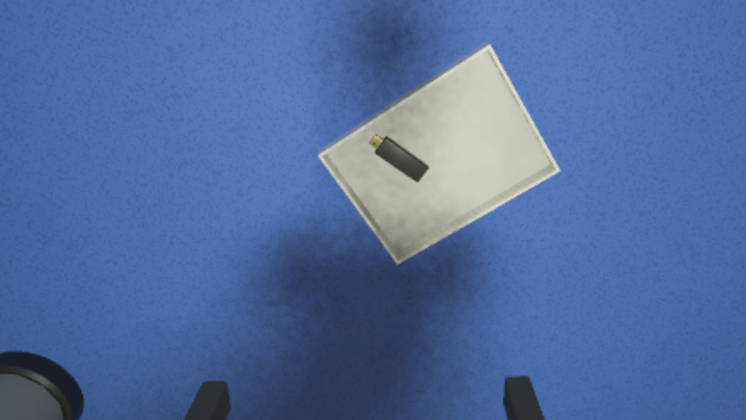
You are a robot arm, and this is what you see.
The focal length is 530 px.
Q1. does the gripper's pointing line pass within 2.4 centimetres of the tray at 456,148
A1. no

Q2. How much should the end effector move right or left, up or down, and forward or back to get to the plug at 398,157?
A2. 1.0 centimetres to the right, then 0.2 centimetres up, then 22.9 centimetres forward

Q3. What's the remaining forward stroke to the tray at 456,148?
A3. approximately 23.6 centimetres

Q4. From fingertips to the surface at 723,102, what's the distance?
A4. approximately 33.3 centimetres

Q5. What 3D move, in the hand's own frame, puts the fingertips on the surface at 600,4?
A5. 13.7 centimetres to the right, then 9.9 centimetres up, then 23.8 centimetres forward

